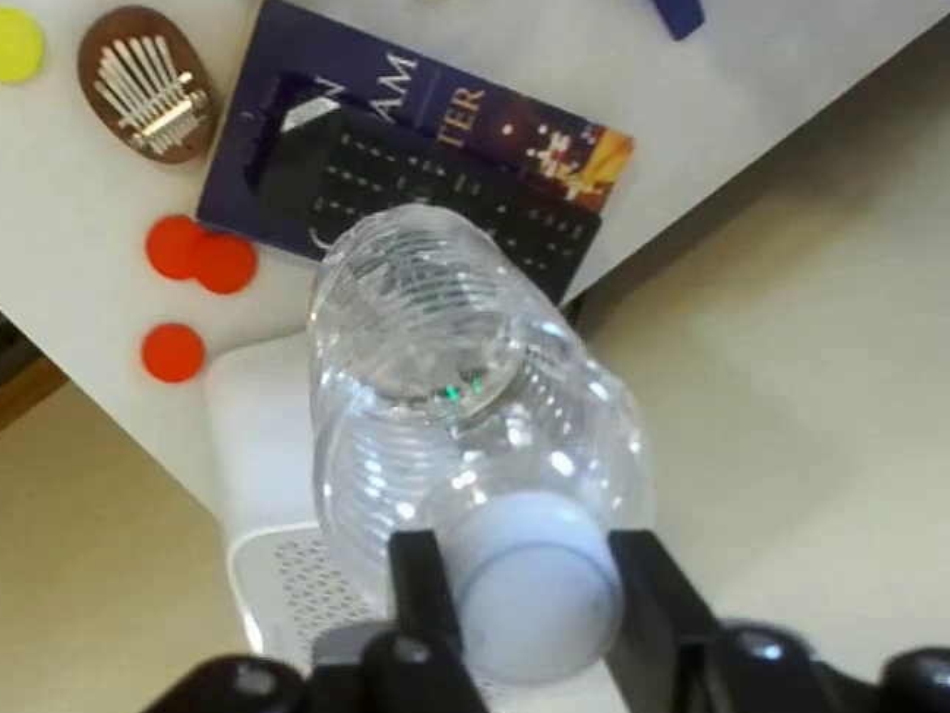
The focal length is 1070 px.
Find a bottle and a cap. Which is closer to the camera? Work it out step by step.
Bottle: pixel (482, 445), depth ≈ 19.2 cm
Cap: pixel (527, 558), depth ≈ 15.9 cm
Comparison: 15.9 < 19.2
Closer to the camera: cap
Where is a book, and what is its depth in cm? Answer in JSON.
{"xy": [312, 57], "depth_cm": 47.5}
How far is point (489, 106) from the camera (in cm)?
50.1
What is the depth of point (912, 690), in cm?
11.8
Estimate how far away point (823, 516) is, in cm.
45.2
